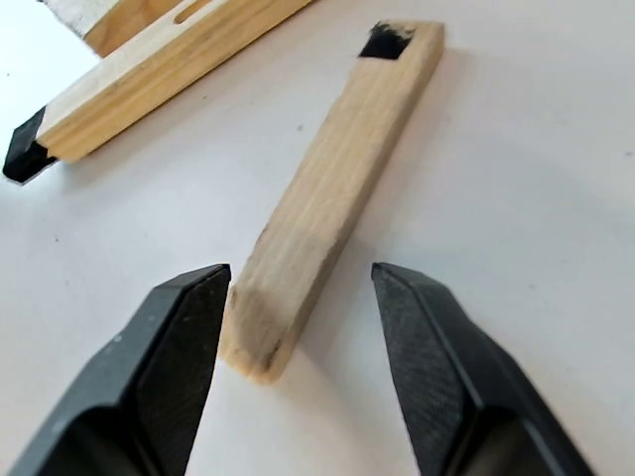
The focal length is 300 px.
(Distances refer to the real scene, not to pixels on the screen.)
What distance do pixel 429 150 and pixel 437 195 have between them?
2.0cm

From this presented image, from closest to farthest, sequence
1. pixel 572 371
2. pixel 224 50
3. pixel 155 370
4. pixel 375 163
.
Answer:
pixel 155 370, pixel 572 371, pixel 375 163, pixel 224 50

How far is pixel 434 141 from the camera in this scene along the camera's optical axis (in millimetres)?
116

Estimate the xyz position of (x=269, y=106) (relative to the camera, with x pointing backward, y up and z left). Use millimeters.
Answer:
(-146, 72, 19)

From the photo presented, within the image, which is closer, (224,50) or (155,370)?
(155,370)

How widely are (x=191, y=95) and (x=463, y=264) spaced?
161 mm

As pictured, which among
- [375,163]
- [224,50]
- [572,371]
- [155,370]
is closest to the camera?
[155,370]

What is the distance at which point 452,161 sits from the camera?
0.112 m

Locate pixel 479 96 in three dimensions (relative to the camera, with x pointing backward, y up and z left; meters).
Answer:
(-0.117, 0.062, -0.067)

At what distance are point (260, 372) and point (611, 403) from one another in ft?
0.319

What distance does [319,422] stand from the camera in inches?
3.69

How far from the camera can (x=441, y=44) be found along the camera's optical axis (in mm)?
124

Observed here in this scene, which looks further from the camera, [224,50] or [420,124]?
[224,50]

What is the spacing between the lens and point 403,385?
77 millimetres

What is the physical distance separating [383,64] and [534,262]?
0.093 meters

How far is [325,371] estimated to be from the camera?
0.322 ft

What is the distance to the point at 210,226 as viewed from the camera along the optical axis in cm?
13.2

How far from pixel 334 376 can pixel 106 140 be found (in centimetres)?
18.0

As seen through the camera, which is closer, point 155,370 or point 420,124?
point 155,370

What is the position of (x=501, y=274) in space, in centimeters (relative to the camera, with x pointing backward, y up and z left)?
(-9.5, -0.6, -6.1)

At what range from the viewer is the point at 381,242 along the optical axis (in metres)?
0.109

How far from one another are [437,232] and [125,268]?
0.437 feet

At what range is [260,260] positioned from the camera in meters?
0.108
